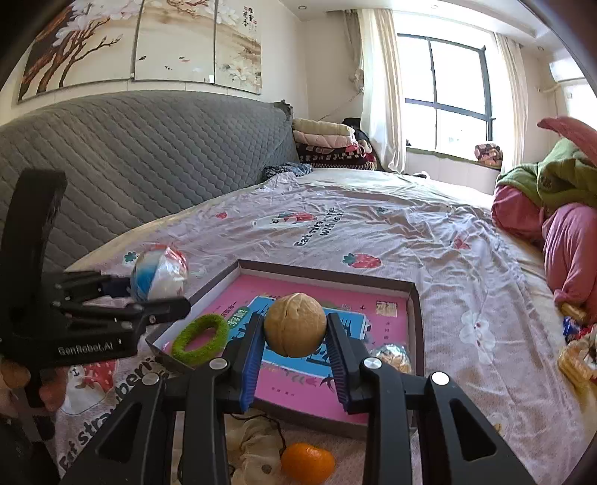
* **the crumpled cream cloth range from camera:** 0.128 m.
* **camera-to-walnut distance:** 0.101 m.
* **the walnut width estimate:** 0.030 m.
